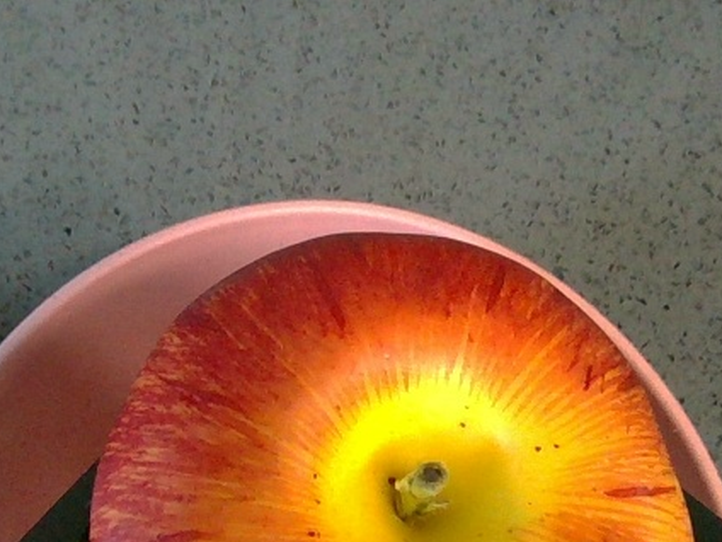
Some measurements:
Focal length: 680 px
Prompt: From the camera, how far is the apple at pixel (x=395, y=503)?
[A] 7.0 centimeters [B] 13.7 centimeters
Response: [A]

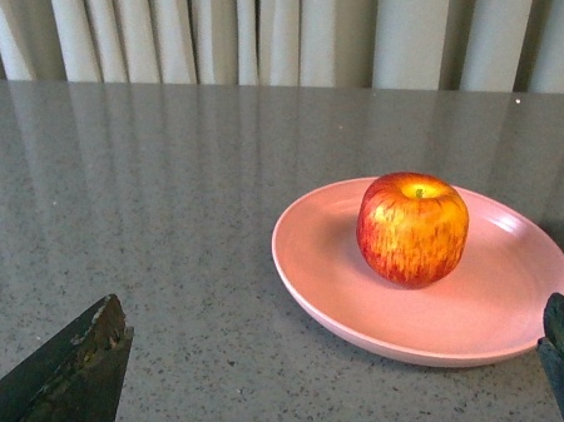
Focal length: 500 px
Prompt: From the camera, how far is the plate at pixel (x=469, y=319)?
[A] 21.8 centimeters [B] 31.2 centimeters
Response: [B]

